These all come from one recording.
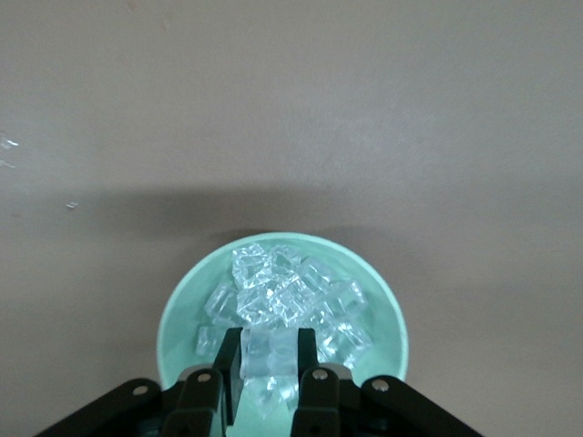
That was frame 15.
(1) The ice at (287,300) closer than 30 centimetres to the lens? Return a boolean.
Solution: true
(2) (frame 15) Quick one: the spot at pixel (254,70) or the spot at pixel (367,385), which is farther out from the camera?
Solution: the spot at pixel (254,70)
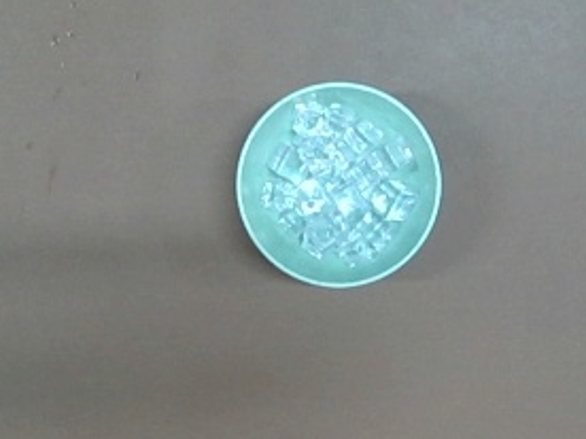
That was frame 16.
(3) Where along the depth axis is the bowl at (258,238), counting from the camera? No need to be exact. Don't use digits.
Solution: fifty-five centimetres
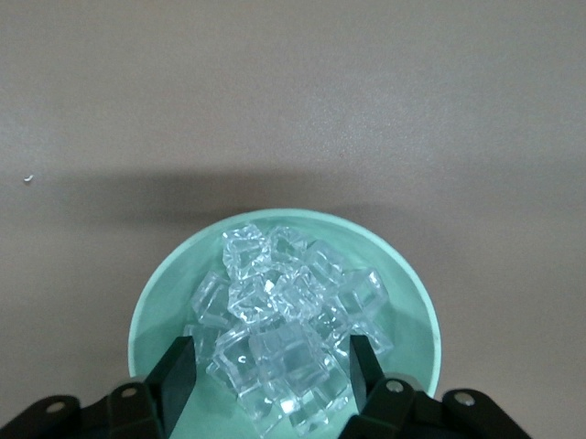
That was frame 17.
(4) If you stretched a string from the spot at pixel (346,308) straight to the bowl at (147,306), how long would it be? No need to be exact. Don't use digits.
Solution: nine centimetres
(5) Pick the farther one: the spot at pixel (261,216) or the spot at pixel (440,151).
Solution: the spot at pixel (440,151)
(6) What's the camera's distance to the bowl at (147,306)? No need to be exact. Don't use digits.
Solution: fifteen centimetres
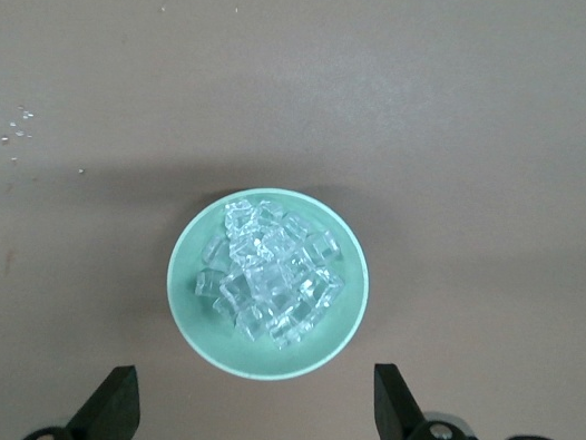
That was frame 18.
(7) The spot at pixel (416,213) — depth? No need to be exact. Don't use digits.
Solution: thirty-three centimetres
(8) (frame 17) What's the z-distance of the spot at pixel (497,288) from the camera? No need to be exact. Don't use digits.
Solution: twenty centimetres
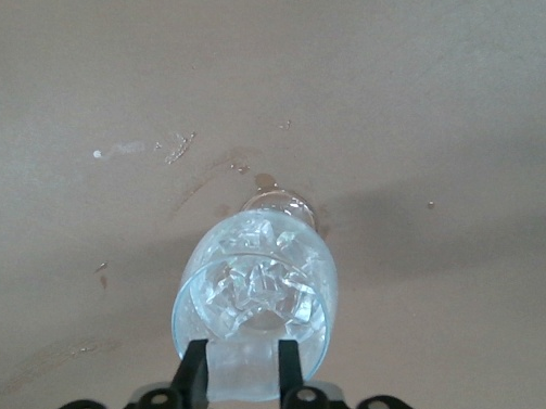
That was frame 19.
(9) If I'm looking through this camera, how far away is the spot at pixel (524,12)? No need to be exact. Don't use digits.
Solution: thirty-two centimetres
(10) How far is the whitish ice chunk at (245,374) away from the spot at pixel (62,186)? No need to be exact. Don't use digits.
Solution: twenty-eight centimetres
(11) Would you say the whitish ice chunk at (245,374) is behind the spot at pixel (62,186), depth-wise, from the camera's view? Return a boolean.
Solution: false
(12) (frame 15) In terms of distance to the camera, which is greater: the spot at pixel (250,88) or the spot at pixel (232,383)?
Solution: the spot at pixel (250,88)
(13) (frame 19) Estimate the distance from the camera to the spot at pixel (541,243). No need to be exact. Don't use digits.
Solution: thirty-five centimetres
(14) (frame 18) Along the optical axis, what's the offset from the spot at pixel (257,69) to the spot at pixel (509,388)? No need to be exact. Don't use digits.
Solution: five centimetres
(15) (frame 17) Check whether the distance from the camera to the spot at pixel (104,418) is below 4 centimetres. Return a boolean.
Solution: false
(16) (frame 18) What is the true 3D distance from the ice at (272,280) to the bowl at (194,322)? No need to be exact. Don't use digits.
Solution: six centimetres
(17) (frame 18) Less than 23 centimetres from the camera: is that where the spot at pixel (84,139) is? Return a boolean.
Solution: false
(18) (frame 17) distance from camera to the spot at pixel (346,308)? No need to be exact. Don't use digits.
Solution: eighteen centimetres
